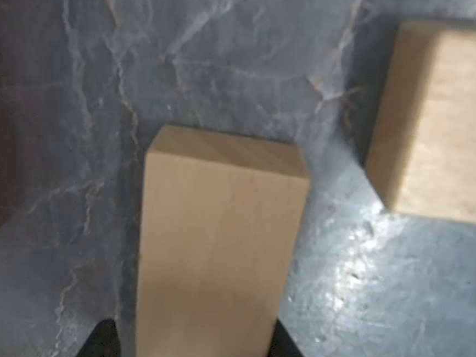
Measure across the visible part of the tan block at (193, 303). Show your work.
Actual size ≈ 2.9 cm
Opposite edges: (136, 294), (275, 317)
Size in pixels = √((275 - 136)² + (317 - 294)²) = 141 px
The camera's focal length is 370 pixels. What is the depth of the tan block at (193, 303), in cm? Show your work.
Distance from the camera = focal length × actual size / size in pixels = 370 × 2.9 / 141 = 7.6 cm
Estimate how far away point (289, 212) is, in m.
0.068
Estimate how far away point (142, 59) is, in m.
0.083
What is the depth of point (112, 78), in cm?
8.5
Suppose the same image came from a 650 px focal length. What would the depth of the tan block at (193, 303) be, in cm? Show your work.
Distance from the camera = focal length × actual size / size in pixels = 650 × 2.9 / 141 = 13.4 cm
